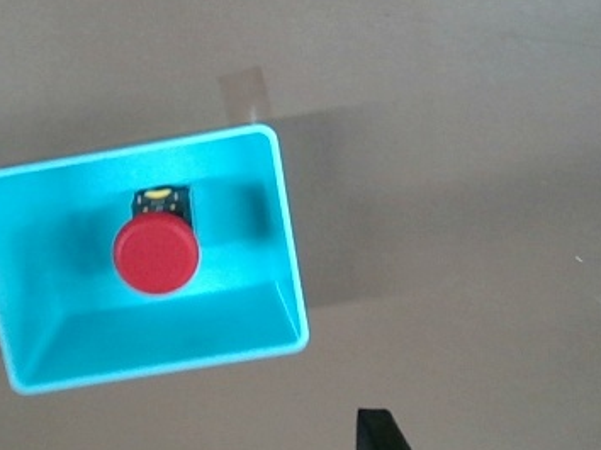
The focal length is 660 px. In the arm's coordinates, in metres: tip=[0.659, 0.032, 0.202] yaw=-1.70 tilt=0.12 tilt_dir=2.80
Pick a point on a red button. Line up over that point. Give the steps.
Red button: at (155, 255)
Going straight down, the gripper lands at: (191, 259)
Gap right in the image ≈ -0.016 m
Gap up in the image ≈ 0.002 m
Image right, in the arm's axes = (cos(yaw), sin(yaw)) = (cos(-1.70), sin(-1.70)) = (-0.129, -0.992)
Image up, in the arm's axes = (-sin(yaw), cos(yaw)) = (0.992, -0.129)
Move = gap right · image right + gap up · image up = -0.016 · (-0.129, -0.992) + 0.002 · (0.992, -0.129) = (0.004, 0.016) m
New position = tip + move = (0.659, 0.032) + (0.004, 0.016) = (0.663, 0.048) m
Distance to move = √(0.004² + 0.016²) = 0.016 m
Lined up before moving (within 0.02 m)? 0.016 < 0.02, so yes
